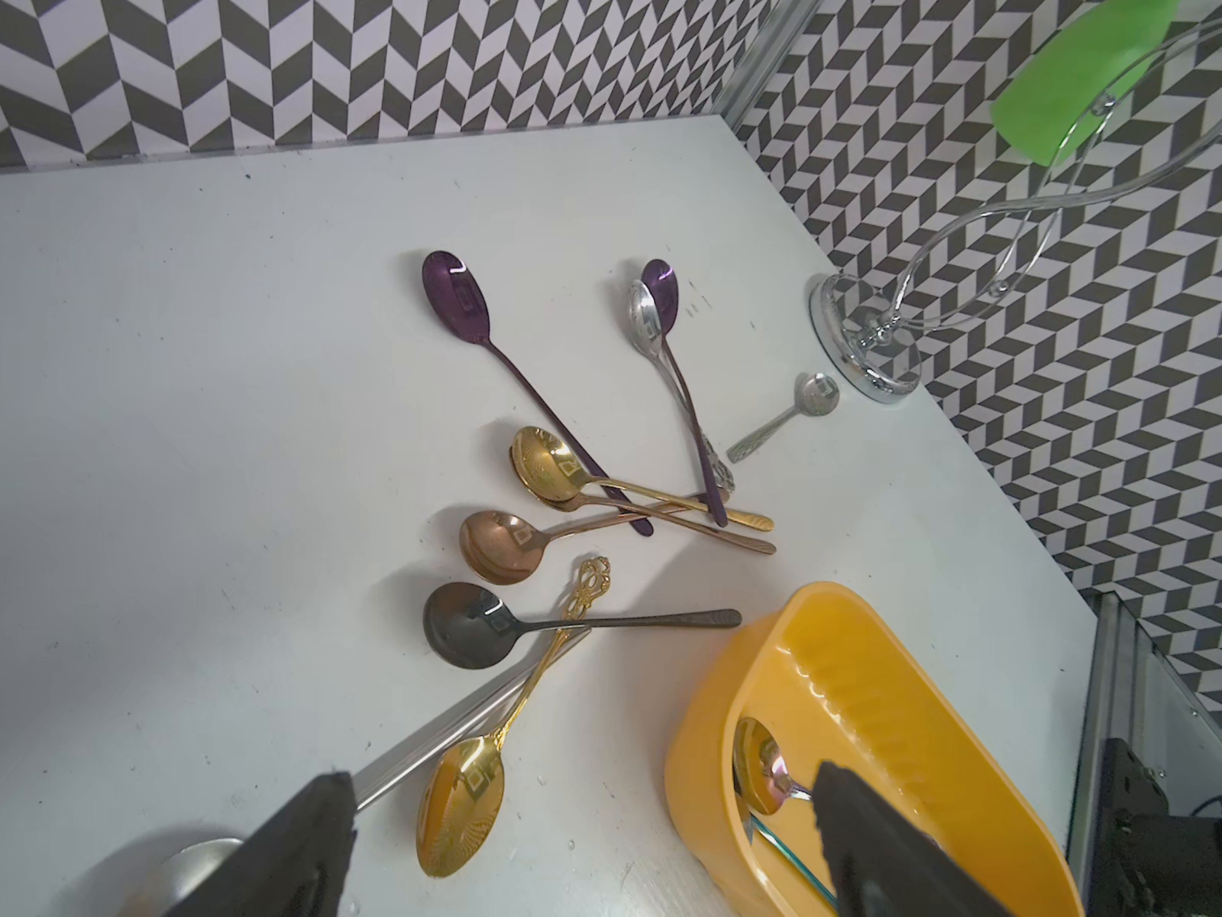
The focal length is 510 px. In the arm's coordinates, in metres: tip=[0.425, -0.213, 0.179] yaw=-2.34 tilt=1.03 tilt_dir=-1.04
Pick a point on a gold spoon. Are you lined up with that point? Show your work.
Gold spoon: pixel (460, 800)
Going straight down, the gripper lands at: (398, 785)
Gap right in the picture: about 0.025 m
Gap up in the picture: about -0.005 m
Picture right, in the arm's axes = (cos(yaw), sin(yaw)) = (cos(-2.34), sin(-2.34)) = (-0.696, -0.718)
Picture up, in the arm's axes = (-sin(yaw), cos(yaw)) = (0.718, -0.696)
Move = gap right * picture right + gap up * picture up = 0.025 * (-0.696, -0.718) + (-0.005) * (0.718, -0.696) = (-0.021, -0.014) m
Target = tip + move = (0.425, -0.213) + (-0.021, -0.014) = (0.404, -0.227) m
Length of the move = sqrt((-0.021)^2 + (-0.014)^2) = 0.025 m
Lined up (within 0.02 m)? 0.025 >= 0.02, so no
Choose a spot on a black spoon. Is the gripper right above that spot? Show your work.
Black spoon: pixel (470, 625)
Going straight down, the gripper lands at: (398, 785)
Gap right in the picture: about 0.024 m
Gap up in the picture: about 0.063 m
Picture right, in the arm's axes = (cos(yaw), sin(yaw)) = (cos(-2.34), sin(-2.34)) = (-0.696, -0.718)
Picture up, in the arm's axes = (-sin(yaw), cos(yaw)) = (0.718, -0.696)
Move = gap right * picture right + gap up * picture up = 0.024 * (-0.696, -0.718) + 0.063 * (0.718, -0.696) = (0.029, -0.061) m
Target = tip + move = (0.425, -0.213) + (0.029, -0.061) = (0.454, -0.274) m
Length of the move = sqrt(0.029^2 + (-0.061)^2) = 0.068 m
Lined up (within 0.02 m)? 0.068 >= 0.02, so no
